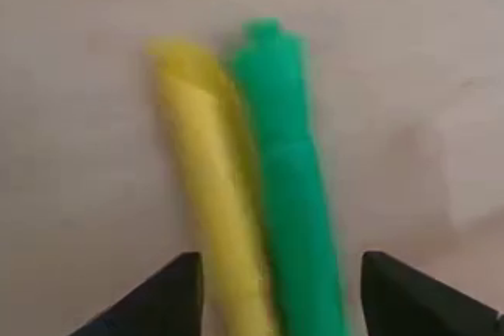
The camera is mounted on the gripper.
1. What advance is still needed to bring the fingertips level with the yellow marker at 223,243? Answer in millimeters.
That'd be 14 mm.
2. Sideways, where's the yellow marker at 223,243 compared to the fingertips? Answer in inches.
Something like 0.6 in left.
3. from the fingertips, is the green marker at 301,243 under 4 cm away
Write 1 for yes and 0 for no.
1
